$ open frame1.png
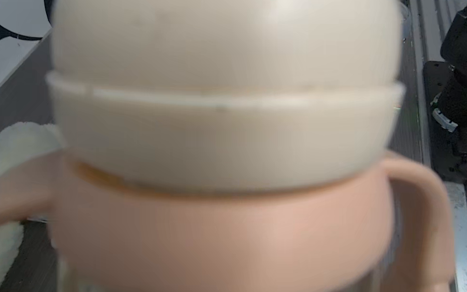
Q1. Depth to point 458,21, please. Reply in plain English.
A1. The depth of point 458,21 is 35.1 cm.

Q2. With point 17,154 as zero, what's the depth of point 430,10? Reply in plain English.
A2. The difference in camera distance, point 430,10 minus point 17,154, is 27.1 cm.

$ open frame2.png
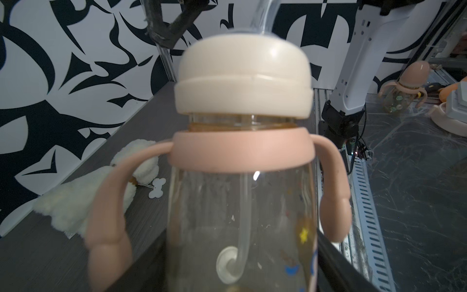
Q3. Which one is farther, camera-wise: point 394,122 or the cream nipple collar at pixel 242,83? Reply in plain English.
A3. When point 394,122 and the cream nipple collar at pixel 242,83 are compared by camera distance, the farther is point 394,122.

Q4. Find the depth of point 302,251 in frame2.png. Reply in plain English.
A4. Looking through the camera, point 302,251 in frame2.png is about 6.1 cm away.

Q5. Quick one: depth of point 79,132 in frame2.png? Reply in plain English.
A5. In camera coordinates, point 79,132 in frame2.png has a depth of 52.7 cm.

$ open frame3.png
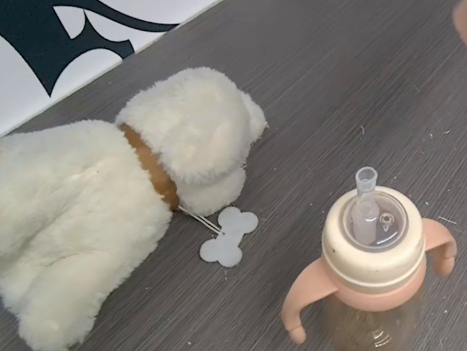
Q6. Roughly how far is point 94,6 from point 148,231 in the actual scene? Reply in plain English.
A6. A string stretched from point 94,6 to point 148,231 would measure 34.1 cm.

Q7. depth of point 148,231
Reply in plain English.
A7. Relative to the camera, point 148,231 sits at a depth of 36.0 cm.

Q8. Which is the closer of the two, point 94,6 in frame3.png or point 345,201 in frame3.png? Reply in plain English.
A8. Point 94,6 in frame3.png and point 345,201 in frame3.png differ in depth, and the closer of them is point 345,201 in frame3.png.

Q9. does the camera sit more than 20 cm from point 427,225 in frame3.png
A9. yep

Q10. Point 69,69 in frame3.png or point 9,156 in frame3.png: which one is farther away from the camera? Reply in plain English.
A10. Of point 69,69 in frame3.png and point 9,156 in frame3.png, the one sitting further away is point 69,69 in frame3.png.

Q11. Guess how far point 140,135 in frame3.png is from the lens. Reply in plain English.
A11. Point 140,135 in frame3.png has a depth from the camera of 35.6 cm.

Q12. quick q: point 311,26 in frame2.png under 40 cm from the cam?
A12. nope

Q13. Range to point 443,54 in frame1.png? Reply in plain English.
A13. The image puts point 443,54 in frame1.png at a depth of 37.7 cm.

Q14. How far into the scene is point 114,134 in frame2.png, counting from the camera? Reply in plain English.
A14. The distance between the lens and point 114,134 in frame2.png is 61.5 cm.

